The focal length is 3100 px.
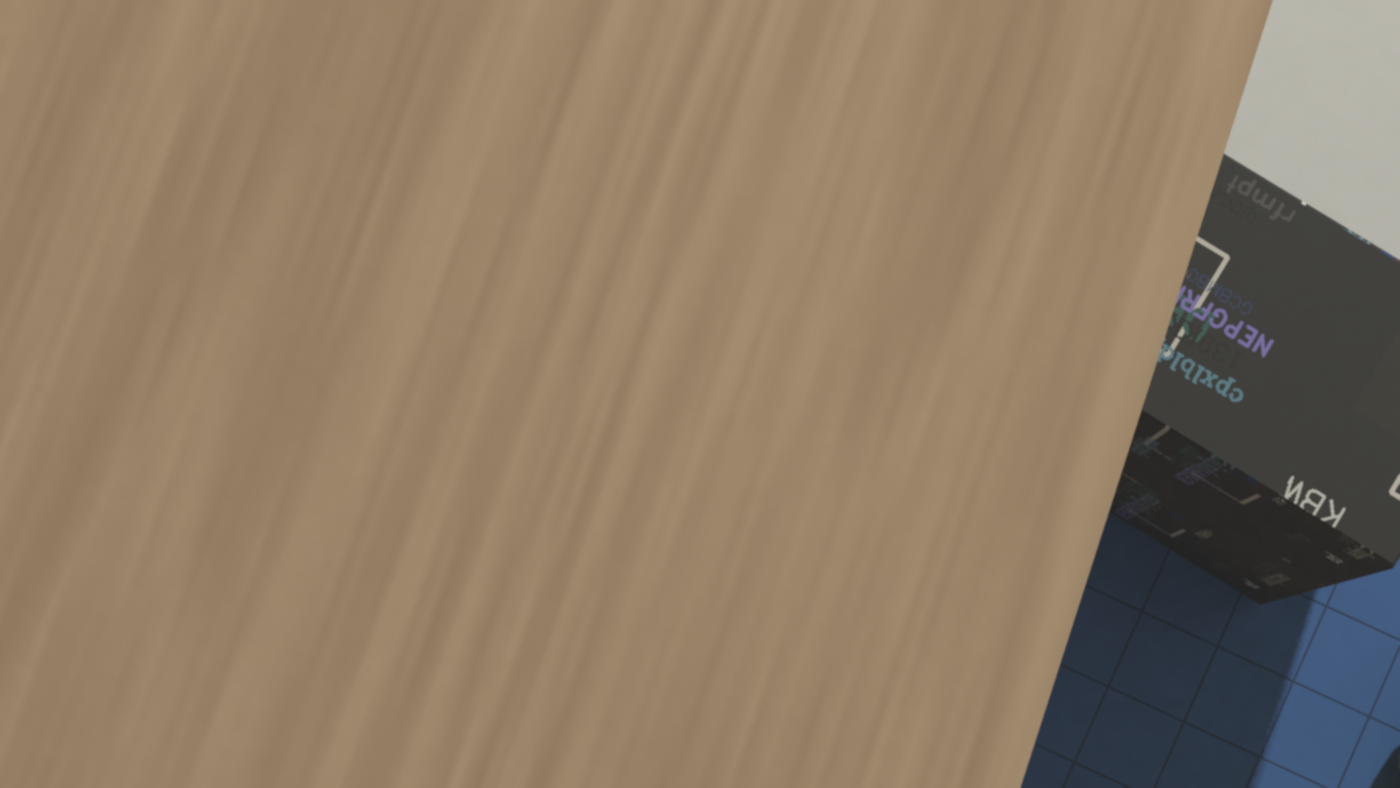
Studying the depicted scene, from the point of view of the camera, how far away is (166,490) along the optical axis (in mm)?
329

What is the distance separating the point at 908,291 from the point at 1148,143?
0.100ft

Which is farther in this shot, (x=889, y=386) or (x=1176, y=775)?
(x=1176, y=775)

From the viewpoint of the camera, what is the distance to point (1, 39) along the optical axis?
0.334m

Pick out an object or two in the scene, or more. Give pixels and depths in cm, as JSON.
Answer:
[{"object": "box", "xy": [1273, 401], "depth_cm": 68.6}]

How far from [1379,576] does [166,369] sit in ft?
1.876

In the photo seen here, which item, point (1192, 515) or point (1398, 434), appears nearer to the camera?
point (1398, 434)

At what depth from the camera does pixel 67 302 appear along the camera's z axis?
33.1cm

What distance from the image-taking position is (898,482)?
32.9 cm

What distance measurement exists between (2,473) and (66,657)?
21 mm

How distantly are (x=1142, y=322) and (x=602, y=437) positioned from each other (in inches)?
2.32

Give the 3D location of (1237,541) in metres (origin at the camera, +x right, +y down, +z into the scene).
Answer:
(0.133, 0.037, 0.769)

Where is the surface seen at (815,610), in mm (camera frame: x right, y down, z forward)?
(12, 23, 327)

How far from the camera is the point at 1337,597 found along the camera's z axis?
845mm

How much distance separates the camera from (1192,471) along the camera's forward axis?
715 millimetres

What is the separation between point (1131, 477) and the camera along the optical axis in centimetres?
77.2

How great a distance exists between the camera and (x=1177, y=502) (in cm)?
76.7

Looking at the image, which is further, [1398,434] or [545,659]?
[1398,434]
